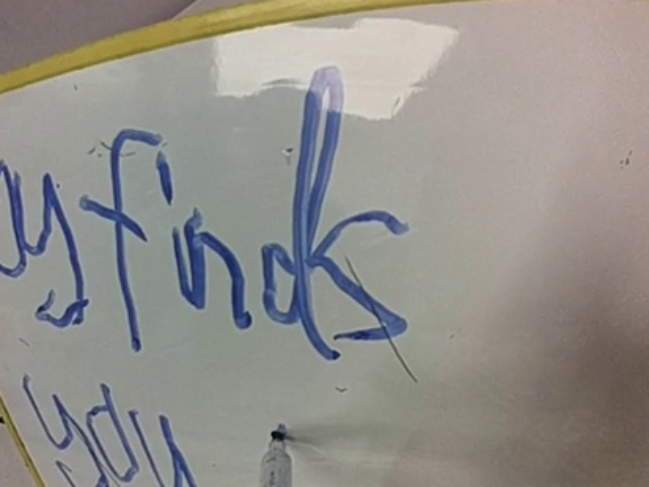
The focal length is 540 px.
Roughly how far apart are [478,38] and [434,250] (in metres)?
0.04

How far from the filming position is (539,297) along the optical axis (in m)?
0.11

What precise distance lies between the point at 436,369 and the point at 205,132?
77 millimetres

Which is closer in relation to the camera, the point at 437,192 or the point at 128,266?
the point at 437,192

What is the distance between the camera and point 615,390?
0.11 m

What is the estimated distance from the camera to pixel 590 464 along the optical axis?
118 millimetres

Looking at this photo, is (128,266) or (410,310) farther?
(128,266)

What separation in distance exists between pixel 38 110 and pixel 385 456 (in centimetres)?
13.7

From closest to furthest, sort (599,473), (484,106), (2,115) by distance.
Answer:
(484,106)
(599,473)
(2,115)

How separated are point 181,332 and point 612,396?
0.376ft

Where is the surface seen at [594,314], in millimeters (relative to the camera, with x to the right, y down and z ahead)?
(58, 14, 106)

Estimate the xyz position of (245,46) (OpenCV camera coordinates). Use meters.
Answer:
(-0.016, -0.042, 0.110)

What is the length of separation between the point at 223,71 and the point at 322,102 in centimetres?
2.4

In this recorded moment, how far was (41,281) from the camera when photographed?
164 mm

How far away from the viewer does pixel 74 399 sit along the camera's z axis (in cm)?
18.3

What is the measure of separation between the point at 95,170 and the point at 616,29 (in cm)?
12.8

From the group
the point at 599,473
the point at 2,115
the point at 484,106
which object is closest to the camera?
the point at 484,106

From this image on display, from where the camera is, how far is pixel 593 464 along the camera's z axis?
0.12m

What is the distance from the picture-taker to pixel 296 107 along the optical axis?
0.11m

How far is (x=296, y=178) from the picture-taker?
11.8 centimetres

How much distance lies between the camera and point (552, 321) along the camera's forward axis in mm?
110

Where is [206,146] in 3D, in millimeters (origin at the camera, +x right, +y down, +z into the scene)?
(-27, -23, 123)

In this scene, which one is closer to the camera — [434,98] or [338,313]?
[434,98]
